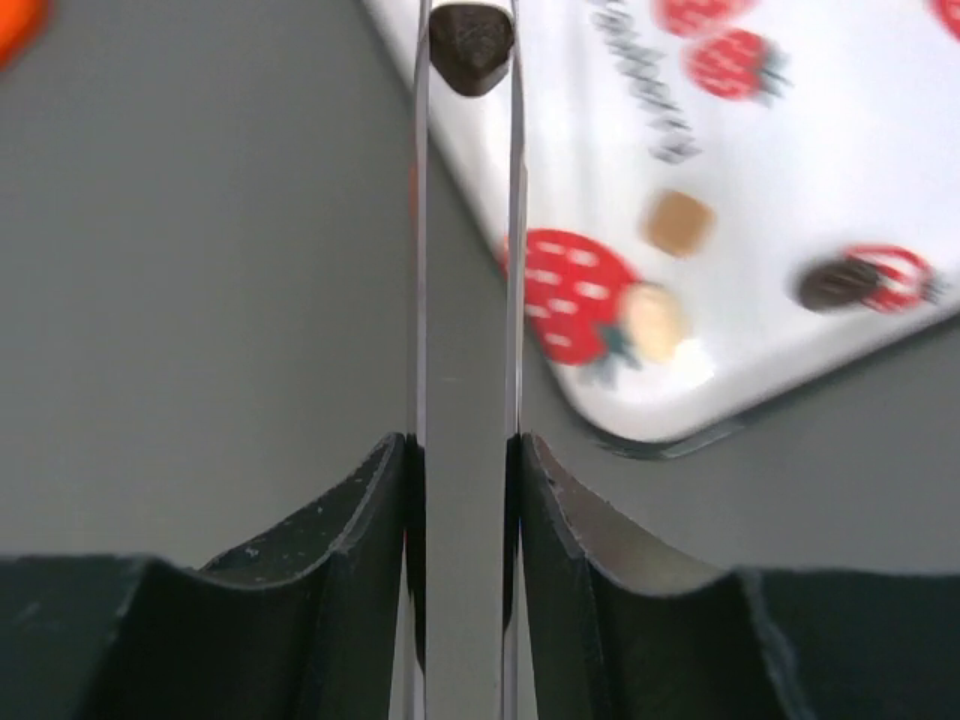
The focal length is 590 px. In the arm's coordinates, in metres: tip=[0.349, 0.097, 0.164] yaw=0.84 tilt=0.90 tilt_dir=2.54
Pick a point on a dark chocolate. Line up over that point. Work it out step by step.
Dark chocolate: pixel (471, 33)
Spot straight below the gripper: (515, 409)
Offset right in the picture: about -0.001 m
Offset up in the picture: about 0.116 m
Picture right, in the arm's axes = (cos(yaw), sin(yaw)) = (cos(0.84), sin(0.84)) = (0.667, 0.745)
Picture up, in the arm's axes = (-sin(yaw), cos(yaw)) = (-0.745, 0.667)
Move = offset right * picture right + offset up * picture up = -0.001 * (0.667, 0.745) + 0.116 * (-0.745, 0.667) = (-0.087, 0.077) m
Goal = tip + move = (0.349, 0.097) + (-0.087, 0.077) = (0.262, 0.174) m
Length of the move = sqrt((-0.087)^2 + 0.077^2) = 0.116 m
Lined up before the move (within 0.02 m)? 0.116 >= 0.02, so no
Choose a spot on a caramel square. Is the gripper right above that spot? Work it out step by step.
Caramel square: pixel (678, 221)
Spot straight below the gripper: (515, 409)
Offset right in the picture: about 0.078 m
Offset up in the picture: about 0.090 m
Picture right, in the arm's axes = (cos(yaw), sin(yaw)) = (cos(0.84), sin(0.84)) = (0.667, 0.745)
Picture up, in the arm's axes = (-sin(yaw), cos(yaw)) = (-0.745, 0.667)
Move = offset right * picture right + offset up * picture up = 0.078 * (0.667, 0.745) + 0.090 * (-0.745, 0.667) = (-0.015, 0.118) m
Goal = tip + move = (0.349, 0.097) + (-0.015, 0.118) = (0.334, 0.215) m
Length of the move = sqrt((-0.015)^2 + 0.118^2) = 0.119 m
Lined up (within 0.02 m)? 0.119 >= 0.02, so no
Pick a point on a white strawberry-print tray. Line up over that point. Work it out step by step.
White strawberry-print tray: pixel (798, 116)
Spot straight below the gripper: (515, 409)
Offset right in the picture: about 0.131 m
Offset up in the picture: about 0.138 m
Picture right, in the arm's axes = (cos(yaw), sin(yaw)) = (cos(0.84), sin(0.84)) = (0.667, 0.745)
Picture up, in the arm's axes = (-sin(yaw), cos(yaw)) = (-0.745, 0.667)
Move = offset right * picture right + offset up * picture up = 0.131 * (0.667, 0.745) + 0.138 * (-0.745, 0.667) = (-0.015, 0.190) m
Goal = tip + move = (0.349, 0.097) + (-0.015, 0.190) = (0.334, 0.287) m
Length of the move = sqrt((-0.015)^2 + 0.190^2) = 0.191 m
Lined up before the move (within 0.02 m)? 0.191 >= 0.02, so no
